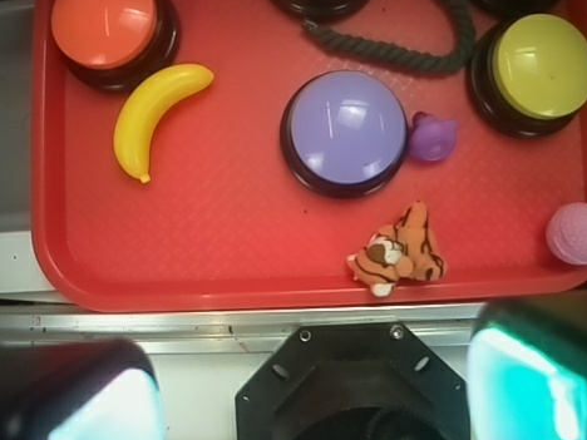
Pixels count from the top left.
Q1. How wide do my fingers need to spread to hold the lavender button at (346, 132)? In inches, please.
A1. 3.1 inches

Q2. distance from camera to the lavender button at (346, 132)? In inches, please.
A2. 9.8 inches

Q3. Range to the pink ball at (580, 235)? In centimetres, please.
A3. 25.8 centimetres

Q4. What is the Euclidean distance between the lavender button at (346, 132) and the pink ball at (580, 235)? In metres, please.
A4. 0.163 metres

